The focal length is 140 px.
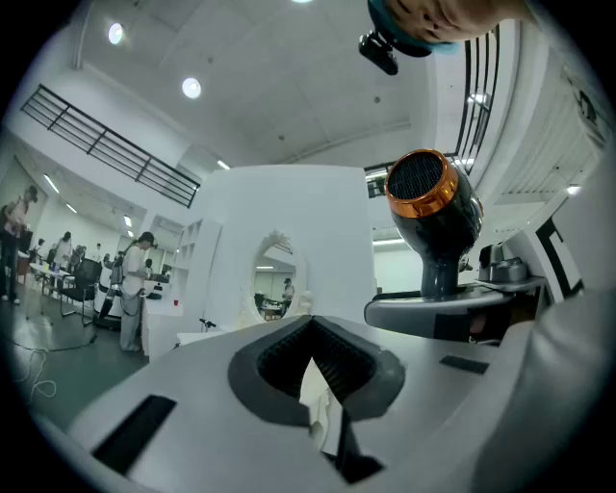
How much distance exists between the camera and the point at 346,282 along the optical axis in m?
0.736

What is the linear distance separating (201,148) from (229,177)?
3.039 m

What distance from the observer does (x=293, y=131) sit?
147.96 inches

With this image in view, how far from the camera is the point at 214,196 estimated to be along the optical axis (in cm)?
213.3

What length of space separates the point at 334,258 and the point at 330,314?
30.5 centimetres

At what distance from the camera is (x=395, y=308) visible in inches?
3.28

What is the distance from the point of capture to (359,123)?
3411mm

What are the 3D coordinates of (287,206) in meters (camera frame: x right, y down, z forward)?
(-0.179, -0.307, 1.126)

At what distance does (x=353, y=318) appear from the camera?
664 millimetres

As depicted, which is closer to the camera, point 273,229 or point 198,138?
point 273,229

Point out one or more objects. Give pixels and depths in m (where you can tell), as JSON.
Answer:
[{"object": "dryer", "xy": [433, 207], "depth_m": 0.068}, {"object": "mirror", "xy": [278, 275]}]

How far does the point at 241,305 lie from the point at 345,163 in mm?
4903

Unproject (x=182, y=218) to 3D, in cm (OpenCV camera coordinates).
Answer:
(-310.4, -65.7, 284.4)

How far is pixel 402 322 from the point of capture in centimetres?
7.6

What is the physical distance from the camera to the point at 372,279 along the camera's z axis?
2.258 feet

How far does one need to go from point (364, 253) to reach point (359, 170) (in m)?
0.614

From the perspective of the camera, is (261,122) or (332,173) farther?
(261,122)
